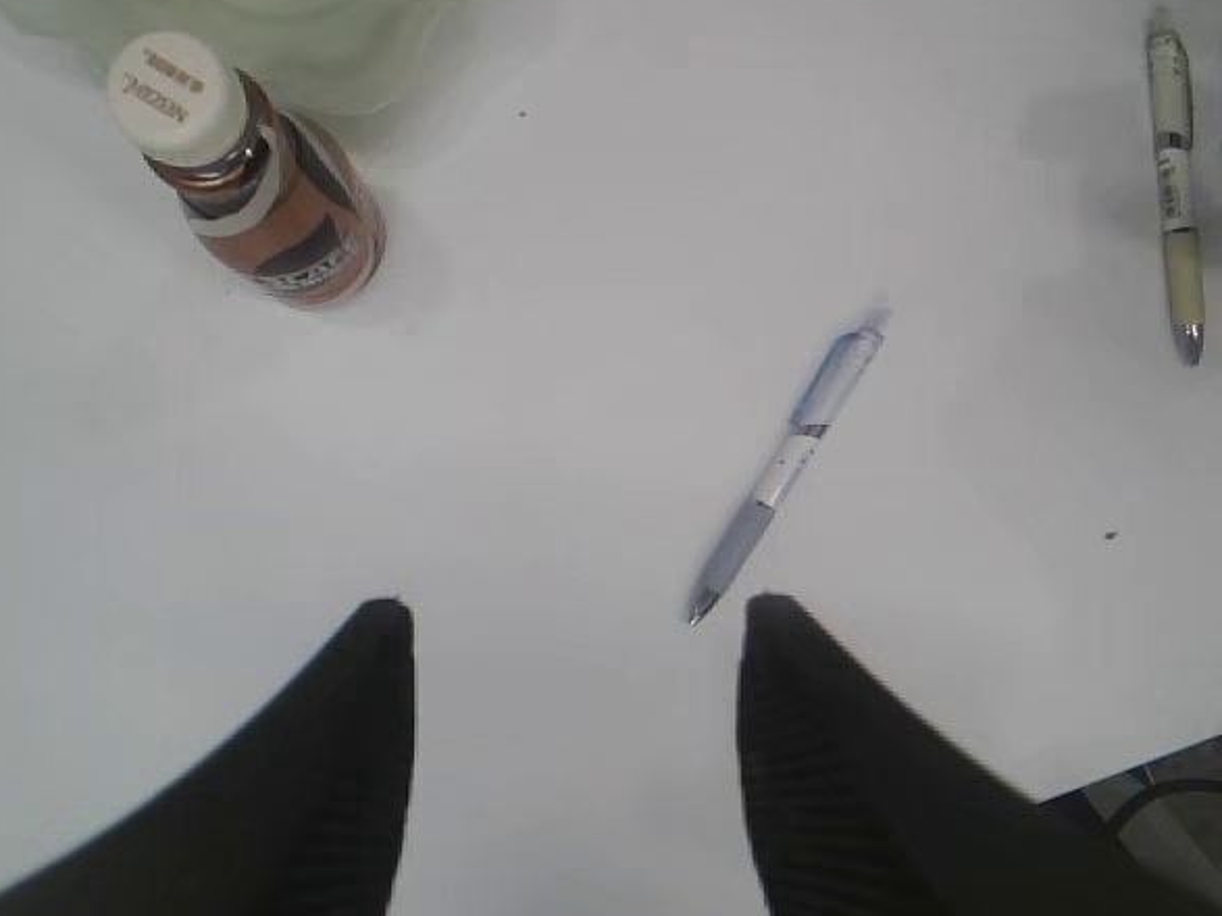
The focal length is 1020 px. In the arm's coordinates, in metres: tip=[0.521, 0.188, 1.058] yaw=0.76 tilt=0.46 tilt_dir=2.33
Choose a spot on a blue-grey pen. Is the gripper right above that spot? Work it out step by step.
Blue-grey pen: pixel (854, 350)
Going straight down, the gripper lands at: (568, 546)
Offset right in the image ≈ 0.115 m
Offset up in the image ≈ 0.079 m
Image right, in the arm's axes = (cos(yaw), sin(yaw)) = (cos(0.76), sin(0.76)) = (0.725, 0.689)
Image up, in the arm's axes = (-sin(yaw), cos(yaw)) = (-0.689, 0.725)
Move = offset right * image right + offset up * image up = 0.115 * (0.725, 0.689) + 0.079 * (-0.689, 0.725) = (0.029, 0.137) m
New position = tip + move = (0.521, 0.188) + (0.029, 0.137) = (0.550, 0.325) m
Distance to move = sqrt(0.029^2 + 0.137^2) = 0.140 m
Lined up (within 0.02 m)? 0.140 >= 0.02, so no
